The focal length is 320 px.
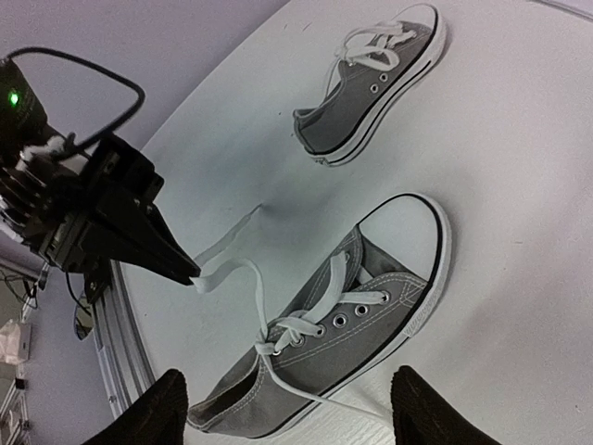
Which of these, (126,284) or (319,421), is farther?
(126,284)

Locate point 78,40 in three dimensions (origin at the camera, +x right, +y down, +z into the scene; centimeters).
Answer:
(-39.0, -33.7, 43.3)

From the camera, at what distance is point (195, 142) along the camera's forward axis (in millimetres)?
502

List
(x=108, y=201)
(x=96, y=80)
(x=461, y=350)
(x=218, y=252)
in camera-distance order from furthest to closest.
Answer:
(x=96, y=80), (x=218, y=252), (x=461, y=350), (x=108, y=201)

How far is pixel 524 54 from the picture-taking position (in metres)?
0.256

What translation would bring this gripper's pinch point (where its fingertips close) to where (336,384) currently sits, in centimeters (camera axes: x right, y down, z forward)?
(3.2, 6.7, 11.9)

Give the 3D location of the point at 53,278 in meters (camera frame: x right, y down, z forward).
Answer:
(-0.571, 0.133, 0.618)

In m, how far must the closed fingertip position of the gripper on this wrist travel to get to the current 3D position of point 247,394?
0.141

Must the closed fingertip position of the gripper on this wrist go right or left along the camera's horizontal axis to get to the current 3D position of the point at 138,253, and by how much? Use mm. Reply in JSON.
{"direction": "left", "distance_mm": 97}

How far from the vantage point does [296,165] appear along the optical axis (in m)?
0.359

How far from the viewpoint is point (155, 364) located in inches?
13.70

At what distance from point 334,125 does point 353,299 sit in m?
0.165

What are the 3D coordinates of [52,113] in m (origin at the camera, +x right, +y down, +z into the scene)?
(-0.464, -0.214, 0.479)

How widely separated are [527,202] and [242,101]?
0.421 meters

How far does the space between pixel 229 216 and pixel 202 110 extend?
263mm

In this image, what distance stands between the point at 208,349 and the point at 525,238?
319mm

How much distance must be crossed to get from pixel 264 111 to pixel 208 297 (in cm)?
26.4

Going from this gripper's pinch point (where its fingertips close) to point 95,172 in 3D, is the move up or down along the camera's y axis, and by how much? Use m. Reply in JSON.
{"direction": "up", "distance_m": 0.085}

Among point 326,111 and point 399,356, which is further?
point 326,111

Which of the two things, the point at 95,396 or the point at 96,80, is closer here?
the point at 95,396

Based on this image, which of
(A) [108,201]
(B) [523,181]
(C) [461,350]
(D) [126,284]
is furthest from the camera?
(D) [126,284]

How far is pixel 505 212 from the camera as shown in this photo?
21.9 cm

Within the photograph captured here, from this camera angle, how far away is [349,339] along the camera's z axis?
0.206m

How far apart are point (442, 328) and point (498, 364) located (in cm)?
5.2

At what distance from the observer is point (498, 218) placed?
22.1cm

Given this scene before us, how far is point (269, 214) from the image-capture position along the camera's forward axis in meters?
0.349

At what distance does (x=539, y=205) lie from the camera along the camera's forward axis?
204mm
